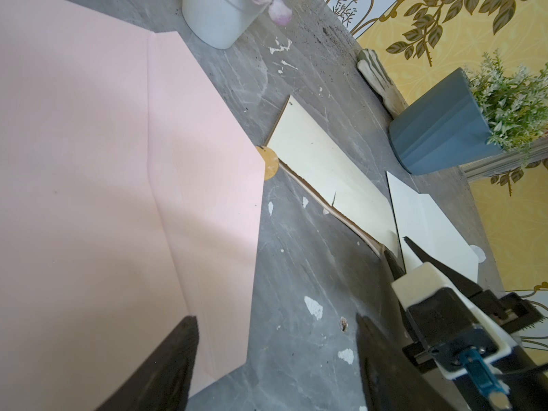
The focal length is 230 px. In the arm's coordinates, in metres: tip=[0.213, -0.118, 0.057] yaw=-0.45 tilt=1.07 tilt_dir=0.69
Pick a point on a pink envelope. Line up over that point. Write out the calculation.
Pink envelope: pixel (66, 178)
Going straight down, the gripper lands at: (218, 325)
Error right in the image ≈ -0.087 m
Error up in the image ≈ 0.061 m
Image right, in the arm's axes = (cos(yaw), sin(yaw)) = (cos(-0.45), sin(-0.45)) = (0.900, -0.435)
Image up, in the arm's axes = (-sin(yaw), cos(yaw)) = (0.435, 0.900)
Move = error right × image right + error up × image up = -0.087 × (0.900, -0.435) + 0.061 × (0.435, 0.900) = (-0.052, 0.093) m
Target = tip + move = (0.213, -0.118) + (-0.052, 0.093) = (0.161, -0.025) m
Length of the move = √((-0.052)² + 0.093²) = 0.107 m
Already lined up (within 0.02 m)? 0.107 ≥ 0.02, so no
